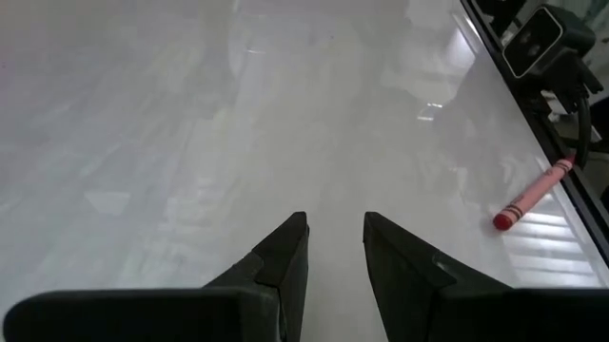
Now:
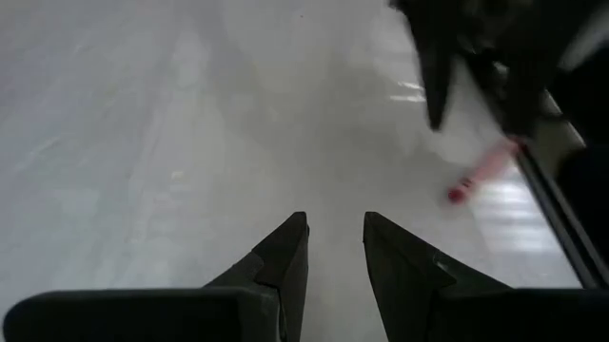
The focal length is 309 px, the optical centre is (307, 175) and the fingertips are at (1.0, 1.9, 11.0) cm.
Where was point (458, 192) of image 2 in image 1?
[501, 217]
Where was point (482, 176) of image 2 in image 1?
[526, 201]
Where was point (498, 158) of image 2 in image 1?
[542, 183]
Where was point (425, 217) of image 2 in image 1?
[462, 240]
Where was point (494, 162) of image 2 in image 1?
[538, 188]
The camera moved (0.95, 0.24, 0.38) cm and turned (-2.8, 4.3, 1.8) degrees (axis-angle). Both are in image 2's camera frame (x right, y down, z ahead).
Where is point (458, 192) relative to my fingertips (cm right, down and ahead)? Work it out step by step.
In image 1: (501, 217)
Lens distortion: small, but the shift is too small to rely on once the turn is undone
Depth ~ 16.7 cm
Right of the camera = (x - centre x) * depth / focal length = (458 - 307) * 16.7 / 309 = 8.2 cm
Down from the camera = (y - centre y) * depth / focal length = (192 - 175) * 16.7 / 309 = 0.9 cm
Offset = (right, down, depth) - fingertips = (8.2, 0.9, 16.7) - (1.0, 1.9, 11.0) = (7.2, -1.0, 5.7) cm
Would the fingertips close on that exact spot? no
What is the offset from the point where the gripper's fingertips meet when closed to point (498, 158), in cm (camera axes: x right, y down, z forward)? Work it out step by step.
In image 1: (542, 183)
Lens distortion: small
Without the rotation = (542, 183) rotated by (2.8, -4.3, -1.8) degrees = (507, 161)
Shift in x = 507 - 498 = 9 px, too small to triangulate
Depth ~ 19.2 cm
Right of the camera = (x - centre x) * depth / focal length = (498 - 307) * 19.2 / 309 = 11.9 cm
Down from the camera = (y - centre y) * depth / focal length = (158 - 175) * 19.2 / 309 = -1.1 cm
Offset = (right, down, depth) - fingertips = (11.9, -1.1, 19.2) - (1.0, 1.9, 11.0) = (10.9, -3.0, 8.2) cm
Would the fingertips close on that exact spot? no
